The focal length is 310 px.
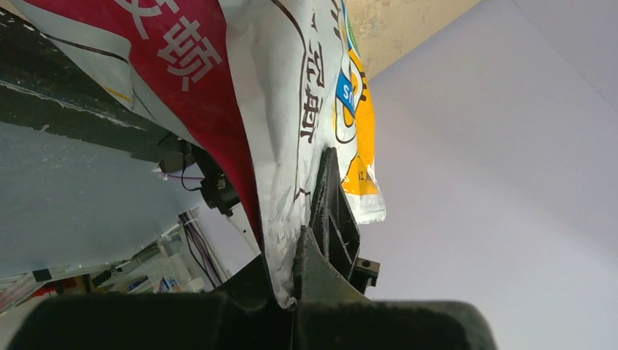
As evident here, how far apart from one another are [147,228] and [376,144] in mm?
644

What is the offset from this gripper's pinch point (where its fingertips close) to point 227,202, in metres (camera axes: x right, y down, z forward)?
(-0.141, 0.018, 0.389)

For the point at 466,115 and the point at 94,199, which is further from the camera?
the point at 466,115

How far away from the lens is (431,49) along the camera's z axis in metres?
0.817

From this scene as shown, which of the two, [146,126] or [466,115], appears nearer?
[146,126]

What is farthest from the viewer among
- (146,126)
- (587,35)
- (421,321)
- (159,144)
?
(587,35)

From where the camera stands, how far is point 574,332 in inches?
27.01

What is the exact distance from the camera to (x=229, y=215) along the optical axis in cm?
54.8

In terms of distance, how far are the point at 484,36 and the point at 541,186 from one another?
0.399 metres

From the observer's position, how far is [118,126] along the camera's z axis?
0.423 meters

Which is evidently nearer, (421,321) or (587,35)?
(421,321)

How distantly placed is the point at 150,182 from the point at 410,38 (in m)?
0.657

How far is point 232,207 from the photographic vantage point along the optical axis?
0.545 m

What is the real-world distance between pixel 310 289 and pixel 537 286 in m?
0.847

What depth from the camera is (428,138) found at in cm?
79.4

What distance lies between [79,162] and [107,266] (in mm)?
604

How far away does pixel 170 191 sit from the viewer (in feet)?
2.309

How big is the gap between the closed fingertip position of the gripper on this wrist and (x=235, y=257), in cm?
77.3

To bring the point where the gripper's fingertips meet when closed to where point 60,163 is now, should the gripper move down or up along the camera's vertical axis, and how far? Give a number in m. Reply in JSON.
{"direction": "up", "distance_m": 0.043}

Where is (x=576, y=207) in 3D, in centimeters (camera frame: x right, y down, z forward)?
(60.5, 6.8, 71.3)

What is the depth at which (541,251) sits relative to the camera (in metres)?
0.717

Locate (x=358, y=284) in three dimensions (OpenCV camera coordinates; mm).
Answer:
(33, 79, 232)

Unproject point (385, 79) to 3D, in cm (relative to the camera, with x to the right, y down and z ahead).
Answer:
(19.2, -26.2, 83.2)

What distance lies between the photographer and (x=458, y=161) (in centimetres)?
77.4

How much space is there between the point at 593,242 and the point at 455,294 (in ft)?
1.063

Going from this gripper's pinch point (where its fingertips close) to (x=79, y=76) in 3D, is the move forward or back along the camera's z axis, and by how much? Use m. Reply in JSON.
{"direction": "forward", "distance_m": 0.181}

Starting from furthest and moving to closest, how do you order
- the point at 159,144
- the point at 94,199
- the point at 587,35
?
the point at 587,35, the point at 94,199, the point at 159,144
